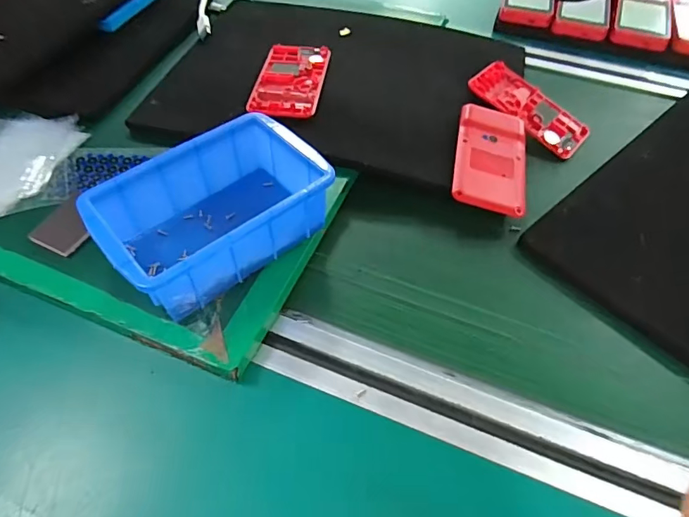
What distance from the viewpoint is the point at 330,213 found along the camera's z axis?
1.249 ft

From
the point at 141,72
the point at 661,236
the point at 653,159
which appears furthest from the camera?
the point at 141,72

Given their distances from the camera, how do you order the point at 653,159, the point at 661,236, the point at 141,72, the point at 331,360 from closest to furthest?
the point at 331,360, the point at 661,236, the point at 653,159, the point at 141,72

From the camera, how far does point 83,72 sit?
1.573 ft

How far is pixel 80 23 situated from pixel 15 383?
0.387 m

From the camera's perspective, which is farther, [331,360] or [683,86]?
[683,86]

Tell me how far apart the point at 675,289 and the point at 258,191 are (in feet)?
1.059

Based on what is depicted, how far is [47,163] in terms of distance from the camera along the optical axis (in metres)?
0.393

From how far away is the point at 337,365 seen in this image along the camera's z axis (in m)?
0.308

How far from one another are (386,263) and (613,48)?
1.451 ft

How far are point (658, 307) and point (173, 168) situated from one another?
360 millimetres

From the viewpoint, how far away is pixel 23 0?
497mm

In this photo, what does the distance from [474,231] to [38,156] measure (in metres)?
0.373

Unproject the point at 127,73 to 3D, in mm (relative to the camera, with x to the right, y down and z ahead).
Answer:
(-233, -198, 502)

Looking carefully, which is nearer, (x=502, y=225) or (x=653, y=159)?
(x=502, y=225)

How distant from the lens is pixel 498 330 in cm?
33.3

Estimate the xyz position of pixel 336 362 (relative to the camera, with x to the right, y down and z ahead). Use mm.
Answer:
(-5, 69, 310)

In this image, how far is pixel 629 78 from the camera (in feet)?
1.817

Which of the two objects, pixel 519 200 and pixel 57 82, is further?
pixel 57 82

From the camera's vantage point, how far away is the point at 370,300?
356 mm

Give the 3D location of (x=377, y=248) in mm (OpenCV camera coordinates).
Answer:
(27, -9, 384)

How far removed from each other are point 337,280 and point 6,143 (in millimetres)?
316

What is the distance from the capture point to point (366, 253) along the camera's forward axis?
1.246 ft
